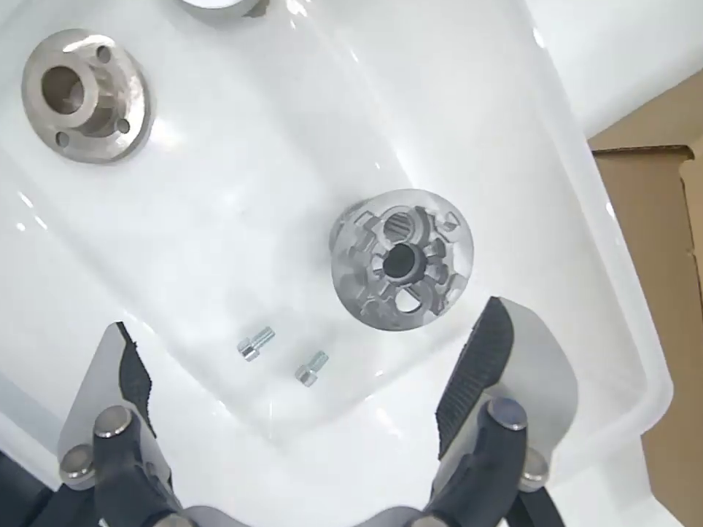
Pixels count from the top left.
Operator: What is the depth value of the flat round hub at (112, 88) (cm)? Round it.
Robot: 16 centimetres
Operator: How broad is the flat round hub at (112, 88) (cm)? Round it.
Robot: 5 centimetres
